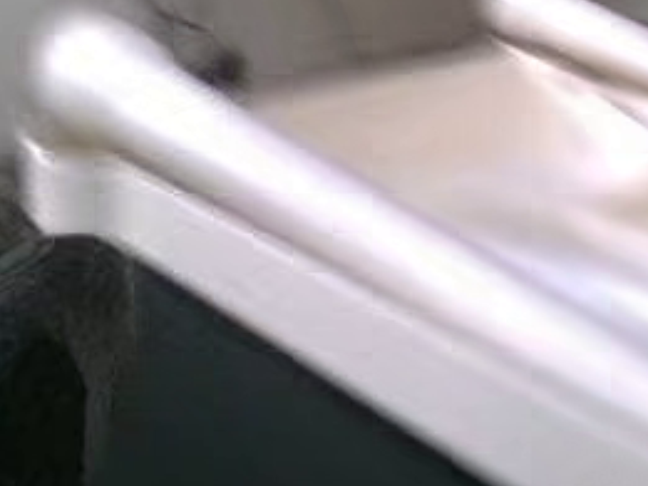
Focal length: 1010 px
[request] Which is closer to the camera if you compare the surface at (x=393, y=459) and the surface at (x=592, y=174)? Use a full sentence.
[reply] From the camera's viewpoint, the closer of the surface at (x=393, y=459) and the surface at (x=592, y=174) is the surface at (x=393, y=459).
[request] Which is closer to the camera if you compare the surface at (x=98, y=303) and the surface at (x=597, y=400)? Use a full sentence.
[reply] From the camera's viewpoint, the closer of the surface at (x=98, y=303) and the surface at (x=597, y=400) is the surface at (x=98, y=303).
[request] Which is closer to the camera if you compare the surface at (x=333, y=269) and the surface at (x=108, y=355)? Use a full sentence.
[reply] From the camera's viewpoint, the closer of the surface at (x=333, y=269) and the surface at (x=108, y=355) is the surface at (x=108, y=355).
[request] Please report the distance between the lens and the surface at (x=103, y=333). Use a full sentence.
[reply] By my estimate, the surface at (x=103, y=333) is 9.2 centimeters from the camera.
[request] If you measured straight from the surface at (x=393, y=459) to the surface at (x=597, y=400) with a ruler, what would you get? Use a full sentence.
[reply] A string stretched from the surface at (x=393, y=459) to the surface at (x=597, y=400) would measure 6.5 centimeters.
